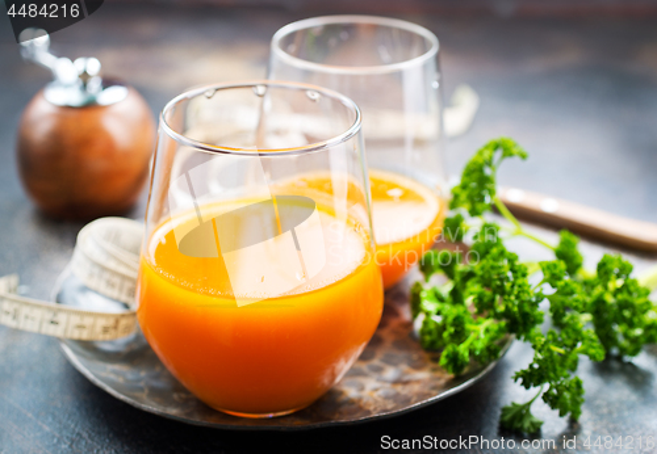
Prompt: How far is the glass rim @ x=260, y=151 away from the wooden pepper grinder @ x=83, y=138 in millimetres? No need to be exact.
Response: 218

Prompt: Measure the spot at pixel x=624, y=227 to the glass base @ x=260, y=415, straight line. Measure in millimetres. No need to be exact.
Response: 223

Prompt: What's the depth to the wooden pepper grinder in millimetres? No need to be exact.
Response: 546

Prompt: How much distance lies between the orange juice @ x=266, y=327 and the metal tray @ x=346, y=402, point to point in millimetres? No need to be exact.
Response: 57

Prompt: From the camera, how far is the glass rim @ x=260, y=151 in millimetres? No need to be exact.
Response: 354

